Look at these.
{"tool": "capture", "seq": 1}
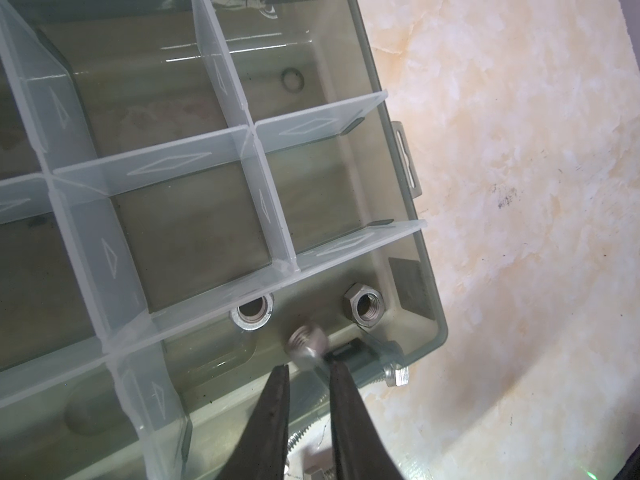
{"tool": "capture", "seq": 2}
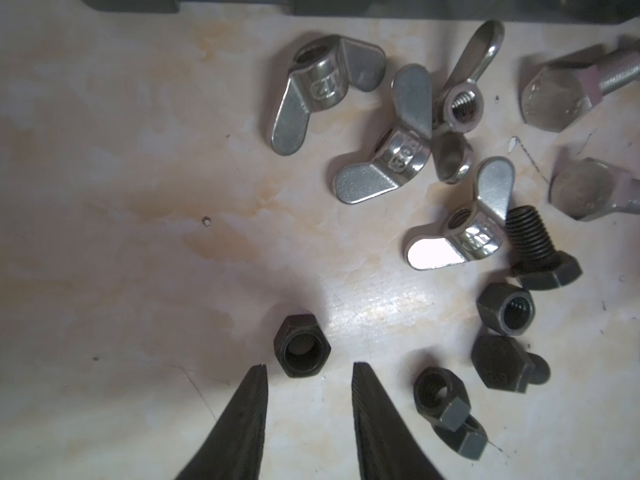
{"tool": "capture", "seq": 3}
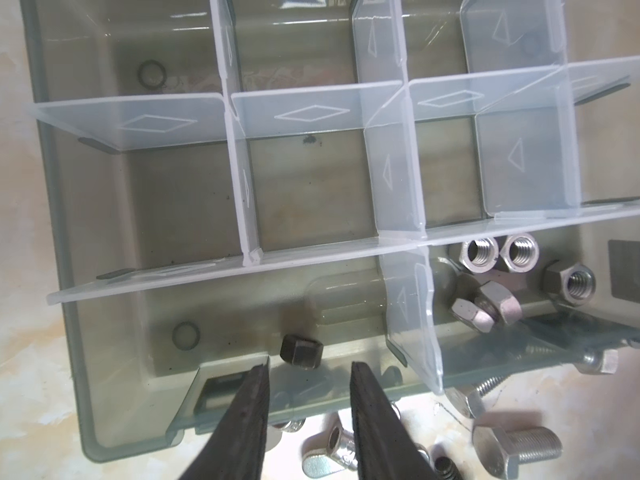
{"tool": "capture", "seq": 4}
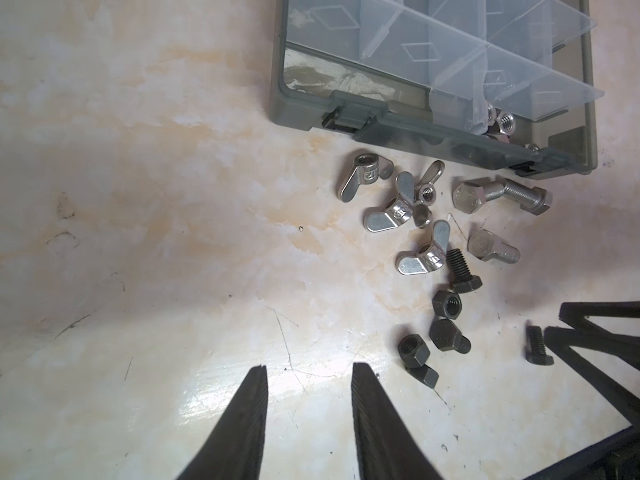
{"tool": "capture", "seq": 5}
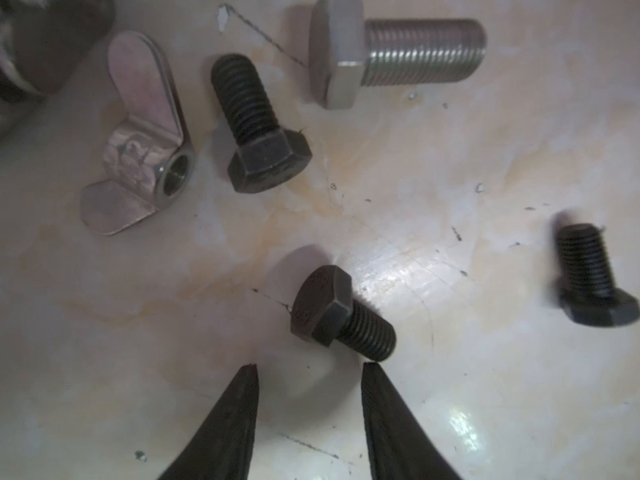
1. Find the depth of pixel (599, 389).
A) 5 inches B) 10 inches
A)
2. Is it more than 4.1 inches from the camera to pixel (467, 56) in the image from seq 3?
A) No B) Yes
B)
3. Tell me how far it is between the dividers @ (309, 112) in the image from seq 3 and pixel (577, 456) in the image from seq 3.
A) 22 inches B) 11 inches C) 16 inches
B)
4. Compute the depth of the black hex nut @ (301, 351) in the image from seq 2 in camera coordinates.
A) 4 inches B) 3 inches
A)
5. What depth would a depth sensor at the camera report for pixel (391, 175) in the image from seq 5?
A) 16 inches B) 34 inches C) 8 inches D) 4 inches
D)
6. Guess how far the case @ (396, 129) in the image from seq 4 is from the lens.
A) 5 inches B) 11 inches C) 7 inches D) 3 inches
C)
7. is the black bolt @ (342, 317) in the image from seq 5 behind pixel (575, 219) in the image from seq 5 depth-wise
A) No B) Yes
A)
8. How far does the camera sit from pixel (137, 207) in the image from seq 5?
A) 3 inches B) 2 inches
A)
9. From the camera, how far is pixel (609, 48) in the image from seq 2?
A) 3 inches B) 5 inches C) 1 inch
B)
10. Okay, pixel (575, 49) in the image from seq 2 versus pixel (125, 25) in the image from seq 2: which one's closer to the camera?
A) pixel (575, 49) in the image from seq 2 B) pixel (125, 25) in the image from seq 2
B)
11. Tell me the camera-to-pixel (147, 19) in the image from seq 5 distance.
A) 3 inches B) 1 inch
A)
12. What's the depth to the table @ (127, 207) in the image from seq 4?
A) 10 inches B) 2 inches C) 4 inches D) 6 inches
D)
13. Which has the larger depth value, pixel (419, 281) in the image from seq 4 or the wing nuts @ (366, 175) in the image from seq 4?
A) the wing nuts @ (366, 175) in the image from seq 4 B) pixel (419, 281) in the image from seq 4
B)
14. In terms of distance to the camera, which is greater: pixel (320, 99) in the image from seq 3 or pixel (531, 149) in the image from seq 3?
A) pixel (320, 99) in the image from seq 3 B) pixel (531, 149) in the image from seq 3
B)
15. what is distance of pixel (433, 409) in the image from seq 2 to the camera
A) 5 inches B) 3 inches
A)
